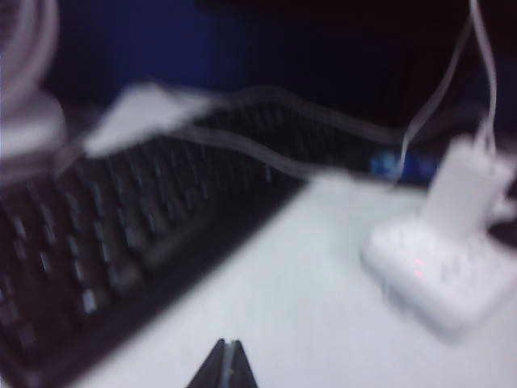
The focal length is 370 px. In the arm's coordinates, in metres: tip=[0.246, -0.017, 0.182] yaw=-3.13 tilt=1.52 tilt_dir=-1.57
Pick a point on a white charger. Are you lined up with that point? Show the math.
White charger: pixel (467, 194)
Going straight down, the gripper lands: below the image
Offset right in the image ≈ 0.168 m
Offset up in the image ≈ 0.178 m
Image right, in the arm's axes = (cos(yaw), sin(yaw)) = (cos(-3.13), sin(-3.13)) = (-1.000, -0.012)
Image up, in the arm's axes = (-sin(yaw), cos(yaw)) = (0.012, -1.000)
Move = offset right × image right + offset up × image up = 0.168 × (-1.000, -0.012) + 0.178 × (0.012, -1.000) = (-0.166, -0.180) m
Goal = tip + move = (0.246, -0.017) + (-0.166, -0.180) = (0.080, -0.197) m
Distance to move = √((-0.166)² + (-0.180)²) = 0.245 m
Lined up (within 0.02 m)? 0.245 ≥ 0.02, so no
